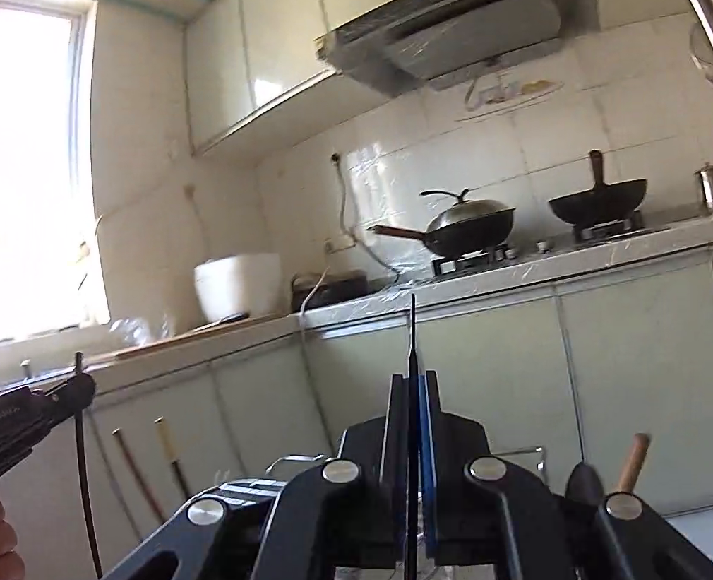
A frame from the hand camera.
Prompt: What distance separates the kitchen counter at (559, 271) from the white rice cooker at (238, 285) (inches)? Format: JSON
Response: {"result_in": 38.6}

Prompt: What's the depth to point (277, 194) (inches)? Format: JSON
Response: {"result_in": 79.9}

Prompt: Which is closer: point (513, 332), point (712, 579)? Format: JSON
Response: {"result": "point (712, 579)"}

Prompt: distance camera the kitchen counter at (559, 271)
Use inches. Format: JSON
Response: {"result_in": 35.7}

Prompt: Is point (693, 114) in front of point (706, 432), as seen from the camera? Format: JSON
Response: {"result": false}

